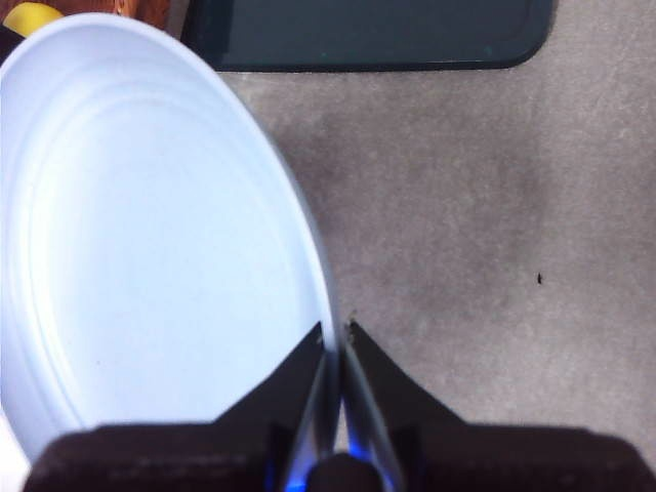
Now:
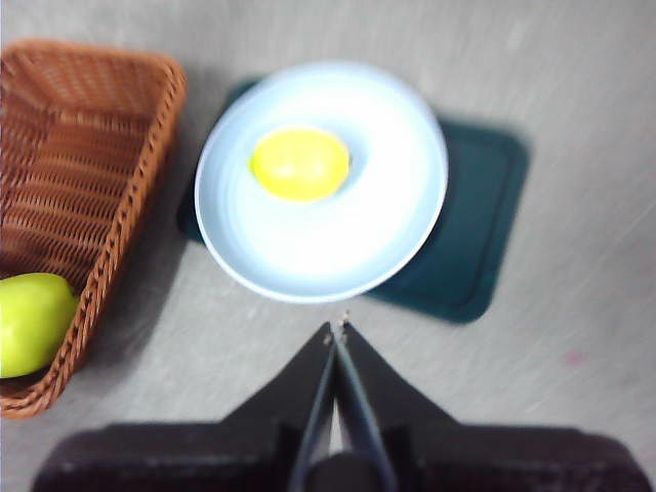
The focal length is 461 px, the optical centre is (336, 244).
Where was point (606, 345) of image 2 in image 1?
out of view
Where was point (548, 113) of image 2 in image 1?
out of view
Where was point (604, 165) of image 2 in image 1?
out of view
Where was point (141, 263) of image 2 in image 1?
hidden
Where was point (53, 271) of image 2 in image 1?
hidden
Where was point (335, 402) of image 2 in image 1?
on the gripper
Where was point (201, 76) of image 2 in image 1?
out of view
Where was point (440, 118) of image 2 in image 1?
out of view
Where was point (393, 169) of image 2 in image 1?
out of view
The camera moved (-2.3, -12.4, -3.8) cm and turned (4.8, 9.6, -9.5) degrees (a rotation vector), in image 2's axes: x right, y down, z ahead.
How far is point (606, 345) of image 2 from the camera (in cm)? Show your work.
In image 1: out of view, so can't triangulate
Depth by eye ≈ 31.8 cm
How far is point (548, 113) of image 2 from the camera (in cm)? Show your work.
In image 1: out of view, so can't triangulate
Depth by eye ≈ 37.6 cm
